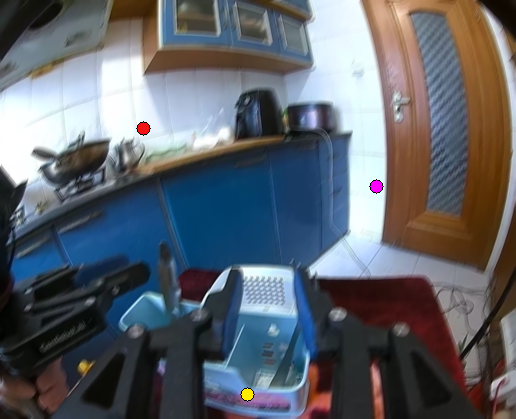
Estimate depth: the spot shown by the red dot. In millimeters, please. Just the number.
974
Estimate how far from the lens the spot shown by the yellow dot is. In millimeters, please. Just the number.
144
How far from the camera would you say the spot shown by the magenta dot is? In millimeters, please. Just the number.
1313
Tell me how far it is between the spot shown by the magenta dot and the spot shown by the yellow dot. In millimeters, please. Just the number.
1470
